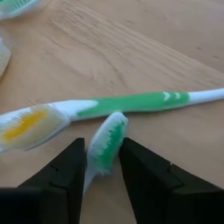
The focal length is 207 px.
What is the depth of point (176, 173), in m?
0.07
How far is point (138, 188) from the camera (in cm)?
8.1
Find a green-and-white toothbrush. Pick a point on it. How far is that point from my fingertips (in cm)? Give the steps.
Where the fingertips would meet: at (102, 145), depth: about 10.9 cm
Green-and-white toothbrush: at (106, 142), depth: about 10.0 cm
Forward = object depth - fingertip depth = 10.0 - 10.9 = -0.9 cm
Right of the fingertips: about 0.1 cm
Down from the fingertips: about -0.3 cm
Distance = sqrt(forward^2 + right^2 + down^2) = sqrt((-0.9)^2 + 0.1^2 + (-0.3)^2) = 1.0 cm
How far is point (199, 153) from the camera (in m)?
0.10
